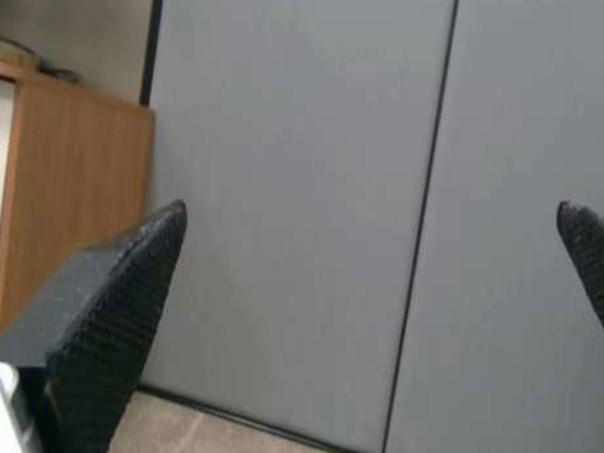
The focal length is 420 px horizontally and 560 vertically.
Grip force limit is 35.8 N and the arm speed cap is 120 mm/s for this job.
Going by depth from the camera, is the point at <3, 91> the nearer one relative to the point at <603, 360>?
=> yes
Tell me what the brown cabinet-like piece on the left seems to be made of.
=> It seems to be made of wood or a wood-look board.
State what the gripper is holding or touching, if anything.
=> The gripper does not appear to be holding or touching anything.
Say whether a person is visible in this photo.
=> No, there is no person visible in the photo.
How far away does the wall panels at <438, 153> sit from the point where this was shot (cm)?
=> It's about 73.9 centimeters away.
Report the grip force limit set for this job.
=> 35.8 N
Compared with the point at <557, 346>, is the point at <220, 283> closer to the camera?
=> no
